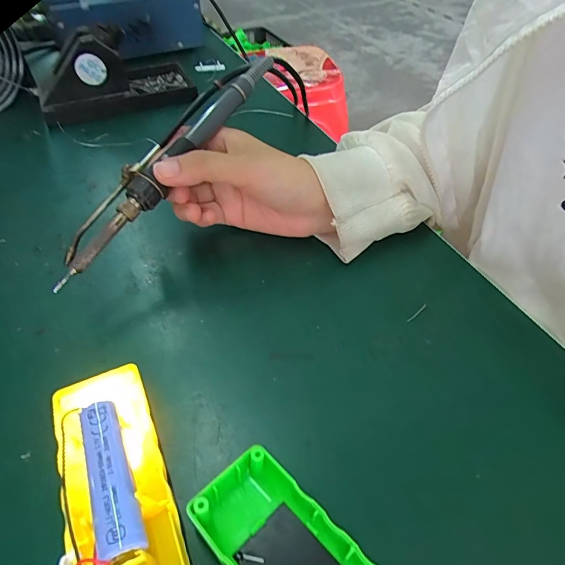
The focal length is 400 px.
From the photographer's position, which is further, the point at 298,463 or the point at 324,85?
the point at 324,85

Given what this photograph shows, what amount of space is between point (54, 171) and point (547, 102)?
36.5cm

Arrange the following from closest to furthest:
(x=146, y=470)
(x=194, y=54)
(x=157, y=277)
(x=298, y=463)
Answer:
(x=146, y=470) → (x=298, y=463) → (x=157, y=277) → (x=194, y=54)

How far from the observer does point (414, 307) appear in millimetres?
259

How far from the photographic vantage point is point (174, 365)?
0.749 ft

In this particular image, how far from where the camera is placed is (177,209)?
25.9 cm

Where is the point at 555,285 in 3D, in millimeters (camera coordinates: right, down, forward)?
(162, 2, 237)

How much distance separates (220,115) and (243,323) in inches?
5.61

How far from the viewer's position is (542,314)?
25.3 centimetres

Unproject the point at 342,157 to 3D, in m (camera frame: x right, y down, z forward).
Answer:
(0.042, -0.088, 0.280)

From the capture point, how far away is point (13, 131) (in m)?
0.391

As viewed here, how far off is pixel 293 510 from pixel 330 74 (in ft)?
3.743

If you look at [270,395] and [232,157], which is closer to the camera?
[270,395]

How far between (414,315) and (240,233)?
5.45 inches

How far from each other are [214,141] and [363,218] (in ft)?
0.372

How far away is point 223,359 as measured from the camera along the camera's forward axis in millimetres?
232

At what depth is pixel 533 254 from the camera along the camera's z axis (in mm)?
243

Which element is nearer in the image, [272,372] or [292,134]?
[272,372]

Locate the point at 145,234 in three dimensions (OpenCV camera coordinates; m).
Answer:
(-0.103, -0.036, 0.296)

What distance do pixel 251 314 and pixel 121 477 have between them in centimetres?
12.2

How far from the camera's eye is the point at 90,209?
1.046ft

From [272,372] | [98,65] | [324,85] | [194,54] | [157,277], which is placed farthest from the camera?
[324,85]

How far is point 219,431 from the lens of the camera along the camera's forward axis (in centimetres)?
20.5
